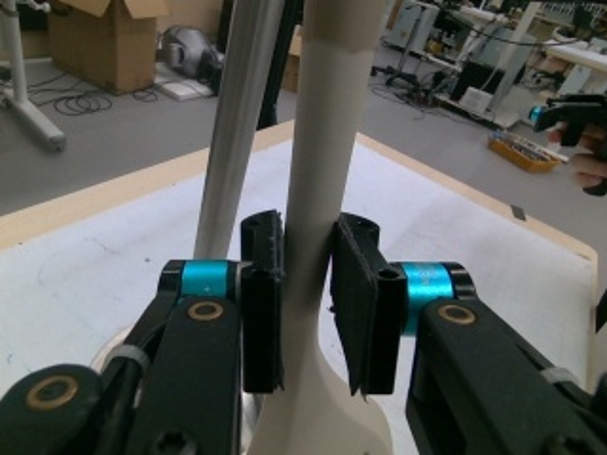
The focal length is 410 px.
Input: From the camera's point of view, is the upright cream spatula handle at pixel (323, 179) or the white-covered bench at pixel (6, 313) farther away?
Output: the white-covered bench
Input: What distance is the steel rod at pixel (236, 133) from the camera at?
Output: 17.9 centimeters
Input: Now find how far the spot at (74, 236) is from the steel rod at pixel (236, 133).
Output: 31.1 centimeters
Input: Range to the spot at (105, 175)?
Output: 156.7 centimeters
